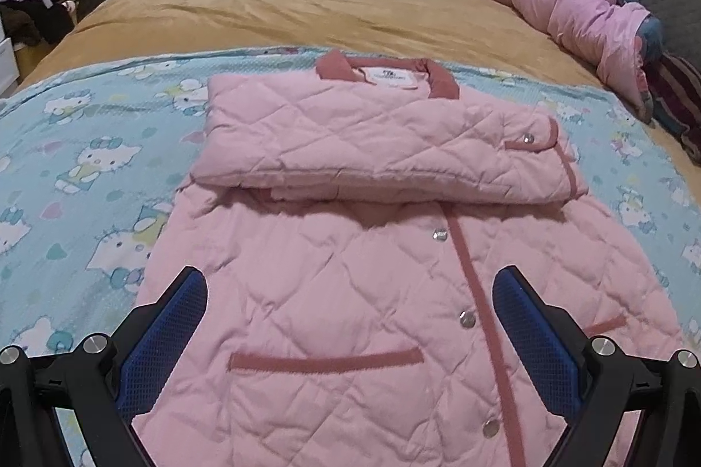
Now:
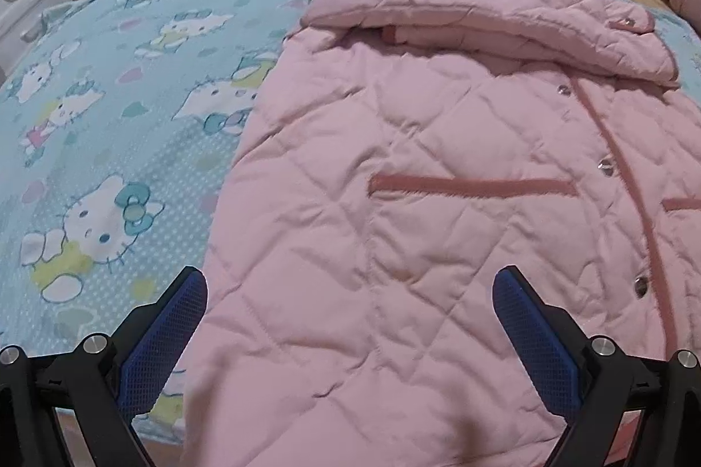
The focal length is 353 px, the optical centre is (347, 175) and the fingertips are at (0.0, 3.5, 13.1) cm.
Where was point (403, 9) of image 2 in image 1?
[275, 173]
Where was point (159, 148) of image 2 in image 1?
[77, 298]
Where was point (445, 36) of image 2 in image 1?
[319, 192]
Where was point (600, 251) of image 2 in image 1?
[439, 409]
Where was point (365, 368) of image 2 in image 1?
out of view
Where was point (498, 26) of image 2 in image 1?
[369, 183]
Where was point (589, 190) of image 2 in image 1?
[435, 353]
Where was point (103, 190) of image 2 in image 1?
[37, 330]
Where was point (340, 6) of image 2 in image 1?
[220, 169]
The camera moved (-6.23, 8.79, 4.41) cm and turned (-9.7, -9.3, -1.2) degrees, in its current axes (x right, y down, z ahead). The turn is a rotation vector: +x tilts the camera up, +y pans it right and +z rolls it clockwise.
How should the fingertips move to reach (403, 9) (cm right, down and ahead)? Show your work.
Same point in image 1: (275, 173)
Lens distortion: too large to triangulate
Depth ~ 28.2 cm
Right of the camera ~ 4.9 cm
Down from the camera ~ -14.5 cm
From the fingertips = (right, down, depth) - fingertips = (4.9, -14.5, 28.2) - (0.0, 3.5, 13.1) = (4.9, -18.0, 15.1) cm
Between the fingers? no
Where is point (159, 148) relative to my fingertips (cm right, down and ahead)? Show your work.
Same point in image 1: (77, 298)
Lens distortion: too large to triangulate
Depth ~ 25.7 cm
Right of the camera ~ -15.3 cm
Down from the camera ~ -2.2 cm
From the fingertips = (right, down, depth) - fingertips = (-15.3, -2.2, 25.7) - (0.0, 3.5, 13.1) = (-15.3, -5.7, 12.6) cm
Between the fingers? no
